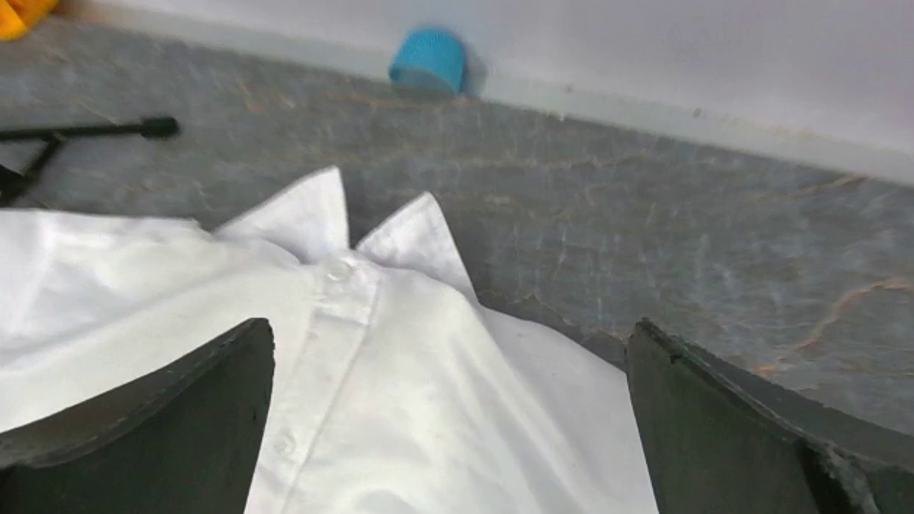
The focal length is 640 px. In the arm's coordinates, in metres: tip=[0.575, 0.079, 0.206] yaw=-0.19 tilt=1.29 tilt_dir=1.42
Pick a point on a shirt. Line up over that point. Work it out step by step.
Shirt: pixel (451, 491)
Spot straight below the gripper: (492, 424)
Offset right in the picture ≈ -0.020 m
Offset up in the picture ≈ -0.028 m
Picture right, in the arm's axes = (cos(yaw), sin(yaw)) = (cos(-0.19), sin(-0.19)) = (0.982, -0.189)
Picture up, in the arm's axes = (-sin(yaw), cos(yaw)) = (0.189, 0.982)
Move = offset right × picture right + offset up × picture up = -0.020 × (0.982, -0.189) + (-0.028) × (0.189, 0.982) = (-0.025, -0.024) m
Target = tip + move = (0.575, 0.079) + (-0.025, -0.024) = (0.550, 0.055) m
Distance to move = √((-0.025)² + (-0.024)²) = 0.035 m
Already lined up (within 0.02 m)? 0.035 ≥ 0.02, so no
